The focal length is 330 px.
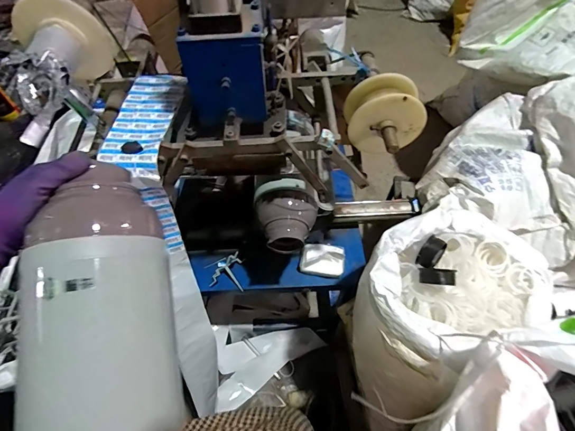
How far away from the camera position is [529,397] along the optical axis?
35.2 cm

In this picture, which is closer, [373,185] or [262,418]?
[262,418]

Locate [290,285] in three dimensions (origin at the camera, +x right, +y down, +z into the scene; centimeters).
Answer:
(1.0, 20.1, 95.7)

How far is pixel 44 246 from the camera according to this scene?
34.1 cm

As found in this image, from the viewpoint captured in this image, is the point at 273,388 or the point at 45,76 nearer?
the point at 45,76

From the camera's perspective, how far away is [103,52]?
1.852ft

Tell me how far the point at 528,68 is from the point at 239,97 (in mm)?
1131

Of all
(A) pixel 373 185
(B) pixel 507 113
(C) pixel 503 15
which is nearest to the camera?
(B) pixel 507 113

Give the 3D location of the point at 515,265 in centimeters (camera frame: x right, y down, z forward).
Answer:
(48.1, 10.7, 70.5)

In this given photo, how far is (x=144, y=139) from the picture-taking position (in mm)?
599

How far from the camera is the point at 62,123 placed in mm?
1017

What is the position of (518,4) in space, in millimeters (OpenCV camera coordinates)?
(852, -778, 1232)

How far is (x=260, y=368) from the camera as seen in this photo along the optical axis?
4.330 ft

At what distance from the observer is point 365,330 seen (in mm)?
824

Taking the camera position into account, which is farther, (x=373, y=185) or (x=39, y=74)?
(x=373, y=185)

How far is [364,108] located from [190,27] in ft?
0.990

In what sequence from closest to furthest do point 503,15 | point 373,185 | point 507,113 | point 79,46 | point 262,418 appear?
point 79,46 < point 262,418 < point 507,113 < point 503,15 < point 373,185

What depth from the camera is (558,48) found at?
3.685ft

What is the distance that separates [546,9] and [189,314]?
1.645 m

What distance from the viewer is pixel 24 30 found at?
1.620 feet

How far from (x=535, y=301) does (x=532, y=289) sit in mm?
25

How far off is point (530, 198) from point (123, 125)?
0.973 meters

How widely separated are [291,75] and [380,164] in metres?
1.432
